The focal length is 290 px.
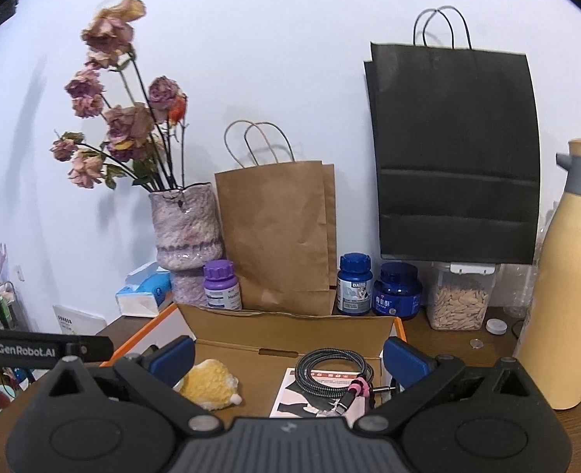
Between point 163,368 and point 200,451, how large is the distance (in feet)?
0.19

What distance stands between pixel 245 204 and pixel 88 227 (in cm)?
58.2

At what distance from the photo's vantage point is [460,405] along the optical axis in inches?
2.04

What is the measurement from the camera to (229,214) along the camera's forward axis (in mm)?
519

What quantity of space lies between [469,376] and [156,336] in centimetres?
37.6

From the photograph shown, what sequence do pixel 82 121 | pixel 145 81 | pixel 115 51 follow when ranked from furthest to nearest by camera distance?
pixel 82 121 → pixel 145 81 → pixel 115 51

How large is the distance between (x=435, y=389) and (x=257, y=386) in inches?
11.97

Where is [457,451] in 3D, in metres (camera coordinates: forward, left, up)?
(0.037, -0.033, -0.040)

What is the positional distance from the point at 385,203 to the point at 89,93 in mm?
491

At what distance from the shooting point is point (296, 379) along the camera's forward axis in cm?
29.1

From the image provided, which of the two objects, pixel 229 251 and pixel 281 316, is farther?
pixel 229 251

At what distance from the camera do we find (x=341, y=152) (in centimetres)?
49.0

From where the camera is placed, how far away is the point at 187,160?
0.57m

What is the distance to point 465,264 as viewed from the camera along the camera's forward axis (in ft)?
1.19

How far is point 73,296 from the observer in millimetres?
842

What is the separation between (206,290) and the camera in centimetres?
48.2

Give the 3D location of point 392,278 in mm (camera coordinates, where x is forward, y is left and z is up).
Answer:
(455, -170, -67)

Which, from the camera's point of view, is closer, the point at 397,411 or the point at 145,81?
the point at 397,411

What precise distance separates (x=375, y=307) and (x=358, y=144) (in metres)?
0.28

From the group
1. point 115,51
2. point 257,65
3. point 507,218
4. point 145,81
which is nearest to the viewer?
point 507,218

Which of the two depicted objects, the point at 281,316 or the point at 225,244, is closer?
the point at 281,316

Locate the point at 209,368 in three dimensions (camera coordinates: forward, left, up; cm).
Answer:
(28.1, 8.9, -14.2)

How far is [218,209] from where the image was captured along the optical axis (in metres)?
0.55
